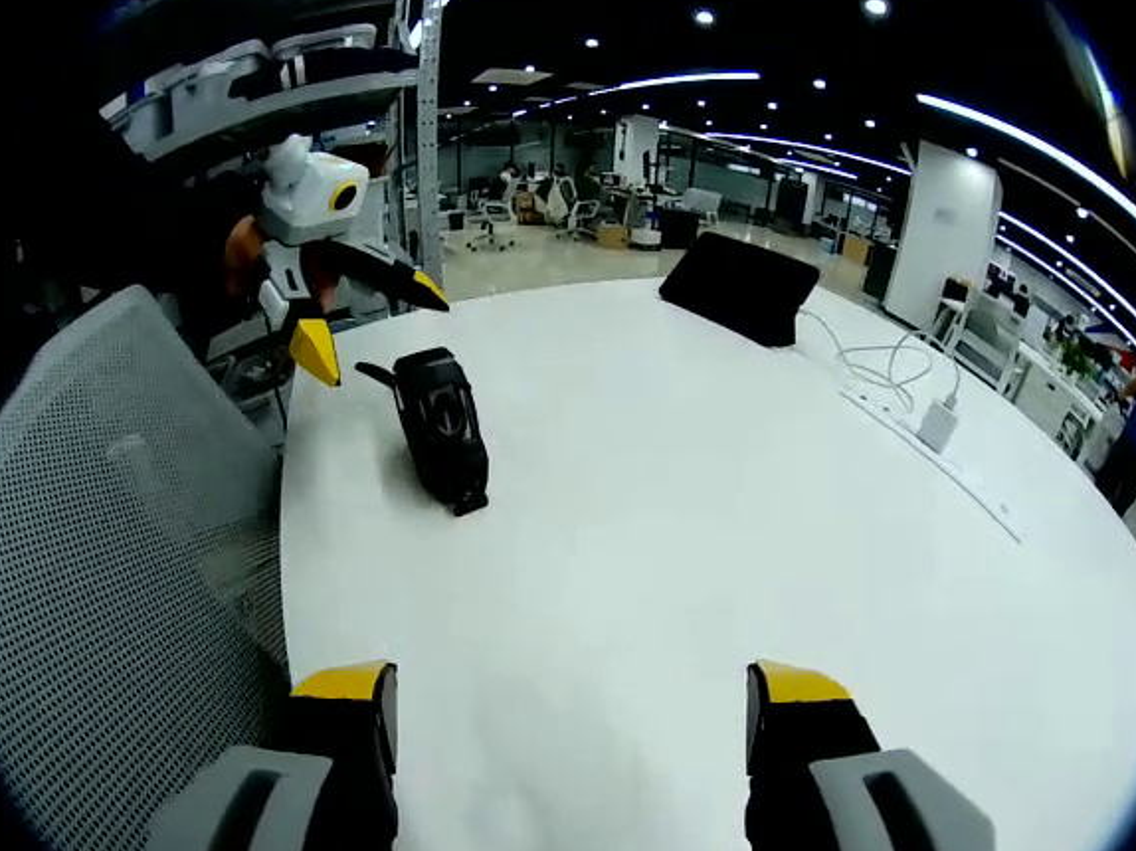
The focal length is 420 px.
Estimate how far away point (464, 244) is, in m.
4.196
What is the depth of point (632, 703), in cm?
17.8
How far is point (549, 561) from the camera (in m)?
0.243
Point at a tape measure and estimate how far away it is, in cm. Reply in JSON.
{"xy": [438, 424], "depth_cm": 24.7}
